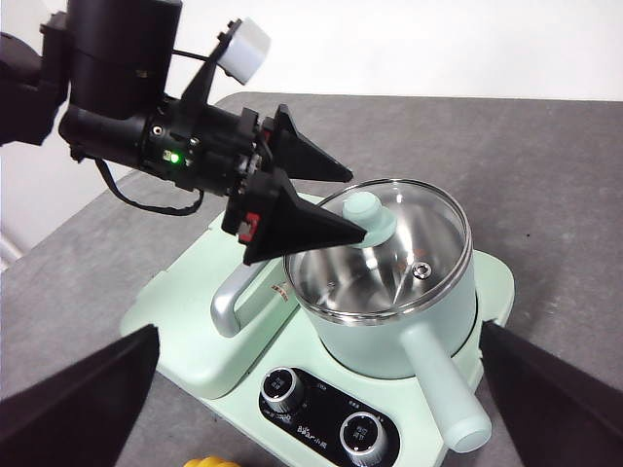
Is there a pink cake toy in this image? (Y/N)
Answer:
N
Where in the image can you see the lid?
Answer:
385,252
